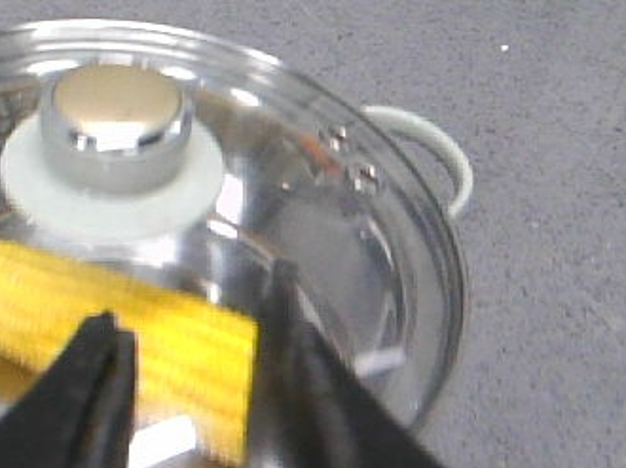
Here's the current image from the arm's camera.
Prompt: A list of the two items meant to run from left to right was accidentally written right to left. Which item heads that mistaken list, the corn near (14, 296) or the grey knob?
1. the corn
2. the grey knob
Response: 2

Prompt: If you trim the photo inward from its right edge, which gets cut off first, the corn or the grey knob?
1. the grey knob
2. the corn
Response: 1

